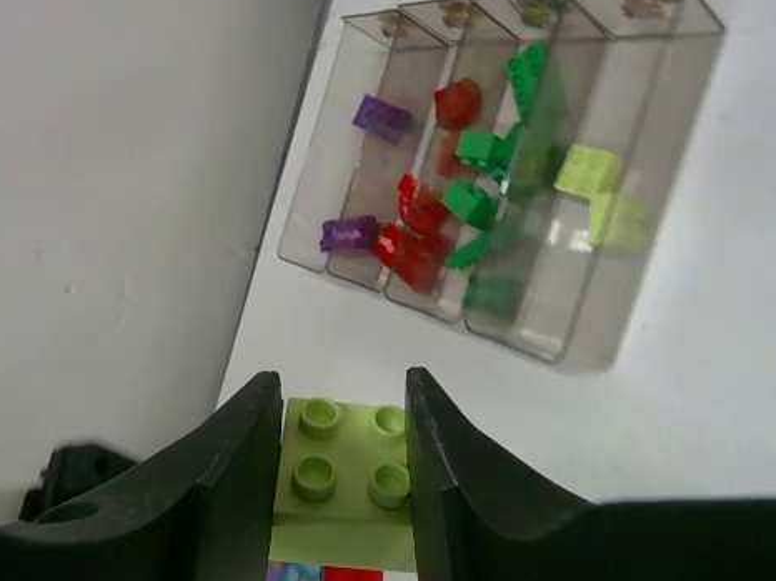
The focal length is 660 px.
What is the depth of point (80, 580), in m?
0.032
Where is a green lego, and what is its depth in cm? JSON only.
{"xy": [467, 200], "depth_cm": 48.0}
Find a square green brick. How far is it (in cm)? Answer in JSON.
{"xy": [588, 175], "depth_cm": 42.4}
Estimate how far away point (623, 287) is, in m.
0.396
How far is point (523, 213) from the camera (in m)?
0.441
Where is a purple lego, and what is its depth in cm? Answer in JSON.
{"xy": [352, 233], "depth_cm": 58.4}
